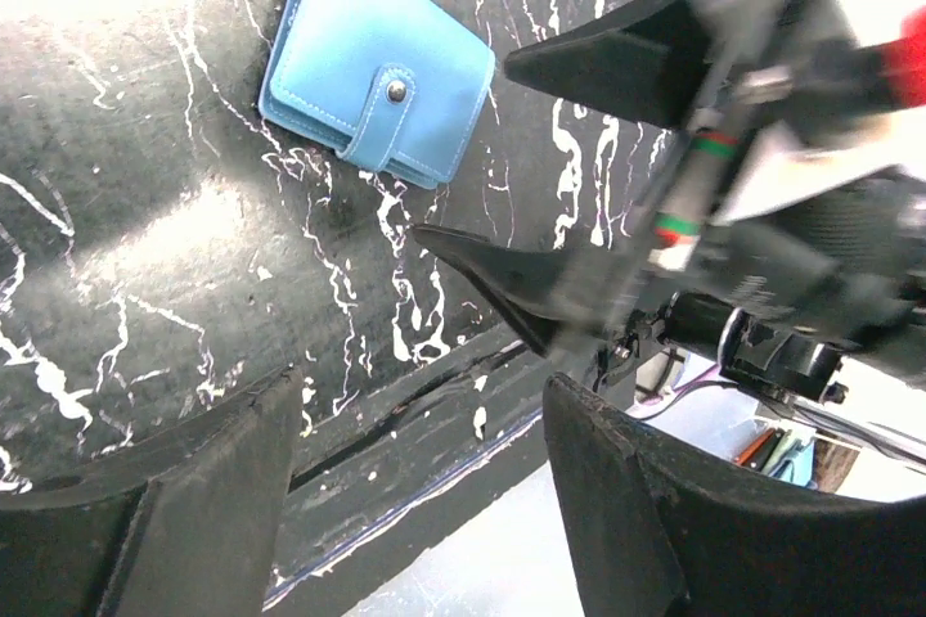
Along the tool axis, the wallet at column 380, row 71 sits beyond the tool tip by 15.7 cm.
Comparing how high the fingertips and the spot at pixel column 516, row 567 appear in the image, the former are higher.
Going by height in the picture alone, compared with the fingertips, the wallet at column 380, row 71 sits higher.
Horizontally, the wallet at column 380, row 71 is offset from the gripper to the left.
